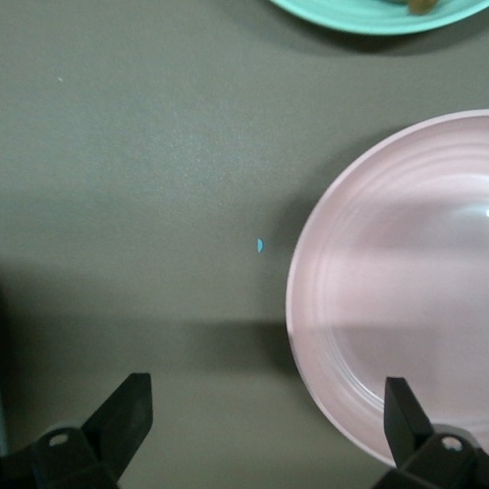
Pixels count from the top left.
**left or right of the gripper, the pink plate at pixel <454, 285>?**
right

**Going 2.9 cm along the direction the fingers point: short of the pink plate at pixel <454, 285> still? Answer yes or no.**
yes

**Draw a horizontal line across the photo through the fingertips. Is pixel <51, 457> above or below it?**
below

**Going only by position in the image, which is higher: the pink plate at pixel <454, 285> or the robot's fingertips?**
the pink plate at pixel <454, 285>

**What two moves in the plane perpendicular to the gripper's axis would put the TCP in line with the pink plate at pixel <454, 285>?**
right 10.2 cm and up 3.6 cm

